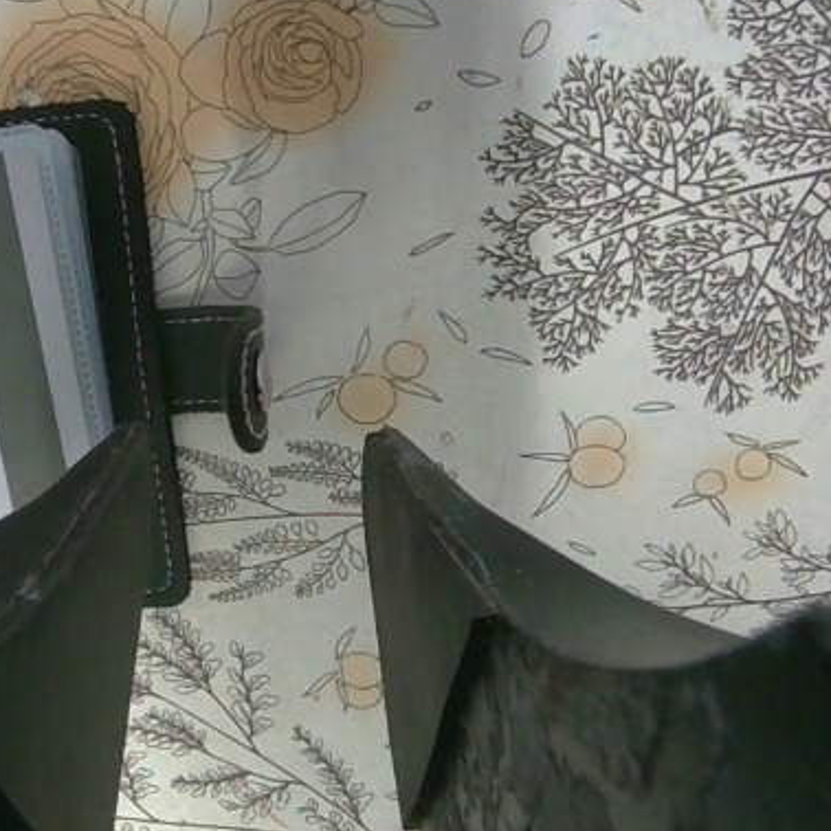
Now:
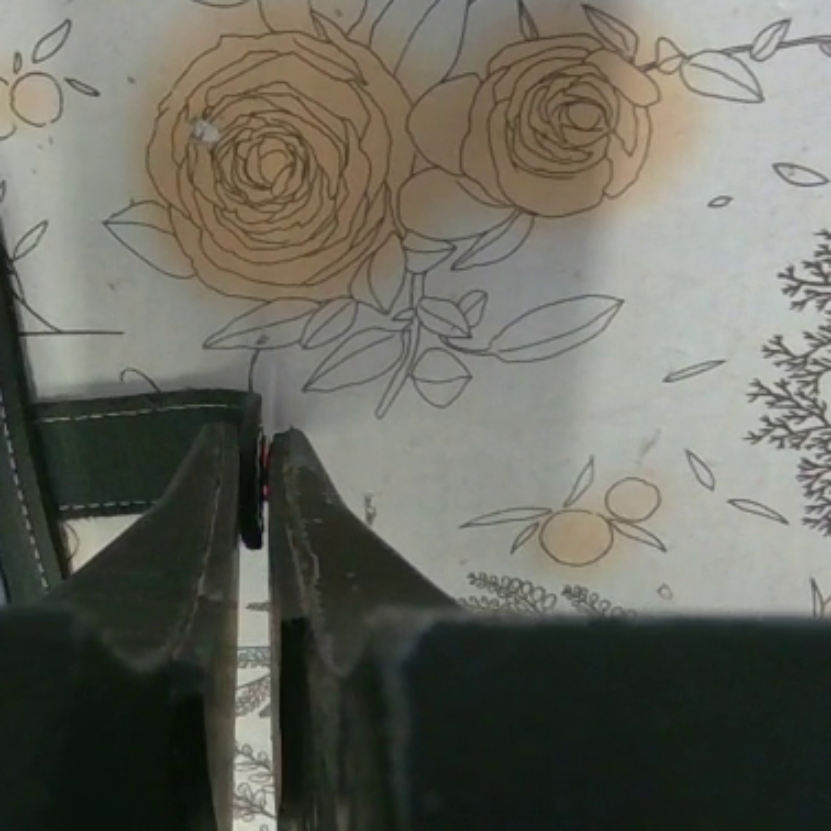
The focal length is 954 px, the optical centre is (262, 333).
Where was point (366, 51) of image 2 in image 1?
[141, 22]
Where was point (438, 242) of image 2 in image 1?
[216, 164]
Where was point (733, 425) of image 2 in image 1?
[470, 285]
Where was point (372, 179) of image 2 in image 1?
[159, 119]
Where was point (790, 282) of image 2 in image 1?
[489, 163]
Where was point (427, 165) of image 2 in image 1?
[199, 104]
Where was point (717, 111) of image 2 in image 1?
[407, 36]
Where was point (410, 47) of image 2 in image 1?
[173, 15]
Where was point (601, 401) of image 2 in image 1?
[364, 278]
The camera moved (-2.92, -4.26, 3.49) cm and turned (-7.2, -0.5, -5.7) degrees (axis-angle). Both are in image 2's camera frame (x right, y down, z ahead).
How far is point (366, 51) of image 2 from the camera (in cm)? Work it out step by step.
Same point in image 1: (141, 22)
Lens distortion: small
With the camera's turn undone = (141, 22) rotated by (7.2, 0.5, 5.7) degrees = (183, -127)
Disparity in x = 183 − 366 = -183 px
Pixels from centre = 183 − 262 = -79 px
Depth = (focal length × move right − pixels from centre × move ahead) / disparity = (954 × (-2.92) − (-79) × 3.49) / (-183) = (-2785.68 − (-275.71)) / (-183) = -2509.97 / (-183) = 13.7 cm
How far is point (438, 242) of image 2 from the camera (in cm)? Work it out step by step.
Same point in image 1: (216, 164)
Lens distortion: small
With the camera's turn undone = (216, 164) rotated by (7.2, 0.5, 5.7) degrees = (247, 34)
Disparity in y = 34 − 242 = -208 px
Pixels from centre = 34 − 333 = -299 px
Depth = (focal length × move down − pixels from centre × move ahead) / disparity = (954 × (-4.26) − (-299) × 3.49) / (-208) = (-4064.04 − (-1043.51)) / (-208) = -3020.53 / (-208) = 14.5 cm
